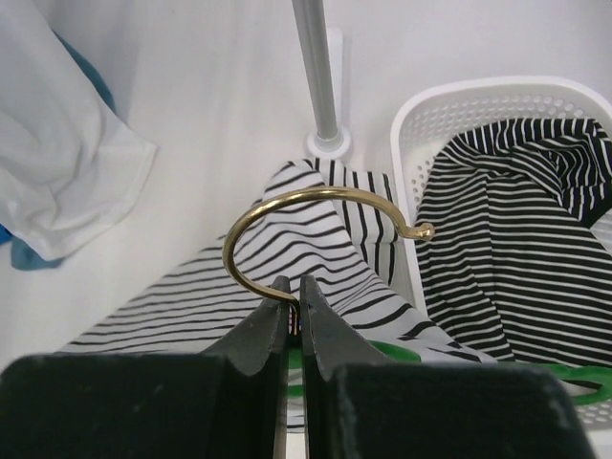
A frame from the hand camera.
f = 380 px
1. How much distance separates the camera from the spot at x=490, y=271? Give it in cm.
It's about 40.3cm away.
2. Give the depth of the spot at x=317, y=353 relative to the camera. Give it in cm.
Close to 7.5cm.
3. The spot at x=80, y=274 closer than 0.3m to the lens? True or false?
false
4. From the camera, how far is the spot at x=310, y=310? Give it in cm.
Maybe 10.5cm.
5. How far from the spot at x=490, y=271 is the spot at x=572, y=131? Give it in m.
0.169m
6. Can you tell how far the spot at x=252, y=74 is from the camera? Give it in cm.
54.4cm from the camera.
